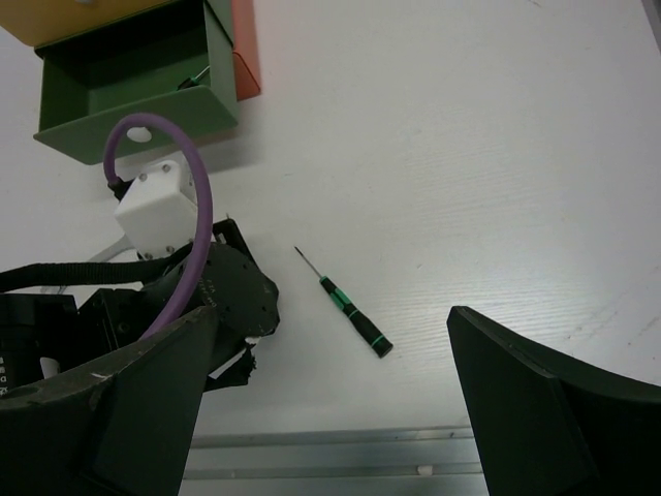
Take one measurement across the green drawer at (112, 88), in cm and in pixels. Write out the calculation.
Physical span ≈ 19.2 cm
Edge pixels: (41, 107), (231, 57)
Span in pixels = sqrt((231 - 41)^2 + (107 - 57)^2) = 196 px
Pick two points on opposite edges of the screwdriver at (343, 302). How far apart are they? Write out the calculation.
Physical span ≈ 14.7 cm
Edge pixels: (295, 246), (387, 353)
Span in pixels = sqrt((387 - 295)^2 + (353 - 246)^2) = 141 px
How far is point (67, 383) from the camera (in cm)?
7.9
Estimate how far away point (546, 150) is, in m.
0.402
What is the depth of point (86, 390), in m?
0.075
